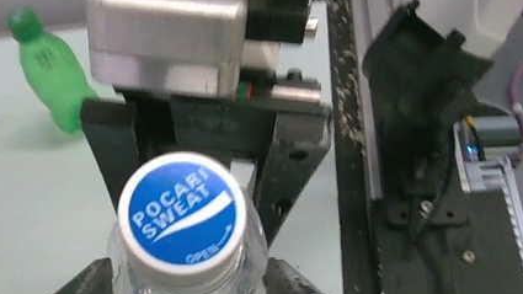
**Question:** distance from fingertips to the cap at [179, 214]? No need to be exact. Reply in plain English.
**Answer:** It's 0.04 m.

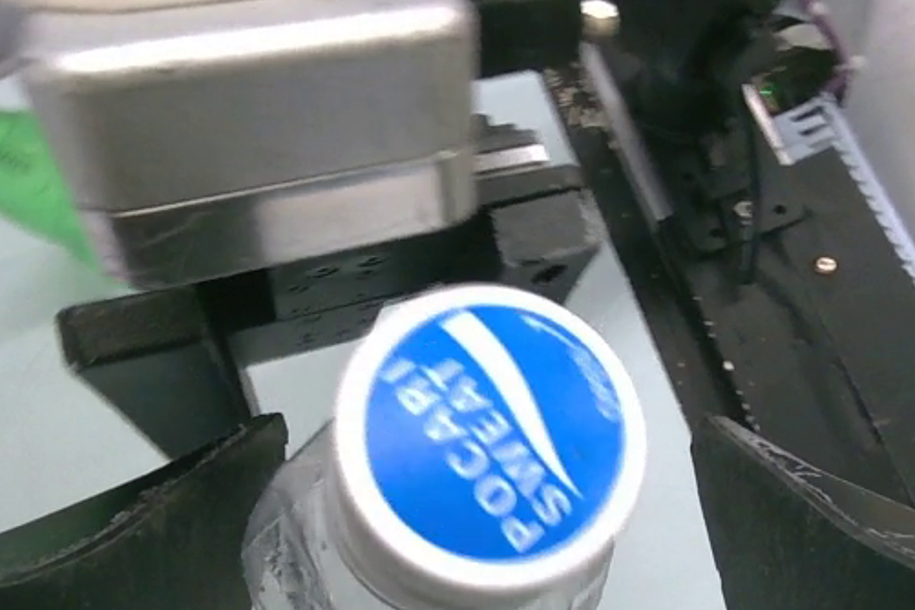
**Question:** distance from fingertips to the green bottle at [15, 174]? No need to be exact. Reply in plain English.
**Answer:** It's 0.37 m.

